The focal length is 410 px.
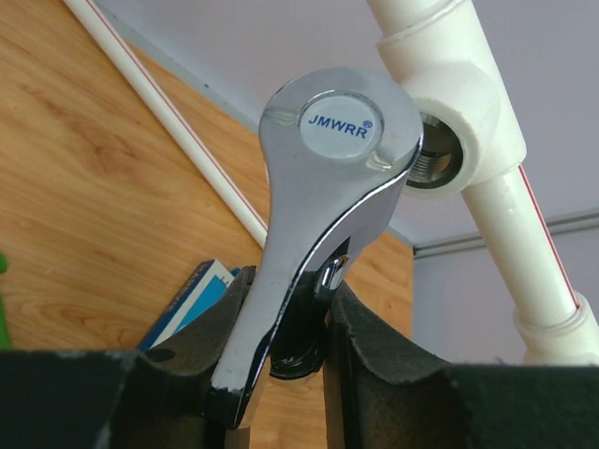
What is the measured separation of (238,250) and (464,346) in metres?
0.542

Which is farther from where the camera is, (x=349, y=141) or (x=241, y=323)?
(x=349, y=141)

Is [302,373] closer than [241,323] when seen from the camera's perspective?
No

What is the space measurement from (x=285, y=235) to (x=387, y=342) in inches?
1.48

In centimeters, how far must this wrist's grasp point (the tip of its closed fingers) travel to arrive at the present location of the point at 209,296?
33.7

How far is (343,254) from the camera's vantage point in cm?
11.4

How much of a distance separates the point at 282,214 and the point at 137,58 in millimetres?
451

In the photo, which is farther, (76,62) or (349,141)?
(76,62)

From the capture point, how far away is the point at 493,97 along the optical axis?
0.129m

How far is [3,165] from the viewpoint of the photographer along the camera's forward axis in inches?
14.44

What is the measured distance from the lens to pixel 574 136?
1.945ft

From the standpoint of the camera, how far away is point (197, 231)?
1.673 ft

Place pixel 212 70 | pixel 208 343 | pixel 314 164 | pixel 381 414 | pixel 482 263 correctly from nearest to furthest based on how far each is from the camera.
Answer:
pixel 381 414
pixel 208 343
pixel 314 164
pixel 212 70
pixel 482 263

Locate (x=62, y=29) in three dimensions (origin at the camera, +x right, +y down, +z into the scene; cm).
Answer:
(-25.8, -21.2, 43.4)

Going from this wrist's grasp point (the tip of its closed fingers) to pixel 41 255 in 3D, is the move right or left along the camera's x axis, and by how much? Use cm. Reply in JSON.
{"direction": "left", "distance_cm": 24.0}

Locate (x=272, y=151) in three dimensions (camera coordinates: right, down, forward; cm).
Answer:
(-0.7, -2.0, 11.3)

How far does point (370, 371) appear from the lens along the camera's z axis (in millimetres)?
62

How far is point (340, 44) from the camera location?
504 mm

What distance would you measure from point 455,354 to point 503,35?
0.608 metres

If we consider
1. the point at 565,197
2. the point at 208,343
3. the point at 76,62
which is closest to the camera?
the point at 208,343

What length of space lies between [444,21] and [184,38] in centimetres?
47.7

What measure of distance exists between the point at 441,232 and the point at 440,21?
816mm

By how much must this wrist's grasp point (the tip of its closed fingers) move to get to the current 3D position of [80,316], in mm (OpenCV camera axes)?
(-210, 71, 238)

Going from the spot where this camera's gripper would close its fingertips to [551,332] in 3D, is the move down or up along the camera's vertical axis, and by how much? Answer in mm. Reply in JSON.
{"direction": "down", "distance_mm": 30}

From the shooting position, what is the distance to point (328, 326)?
0.381 ft

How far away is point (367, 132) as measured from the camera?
0.367 ft

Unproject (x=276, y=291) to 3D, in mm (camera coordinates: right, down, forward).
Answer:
(-6, 16, 99)
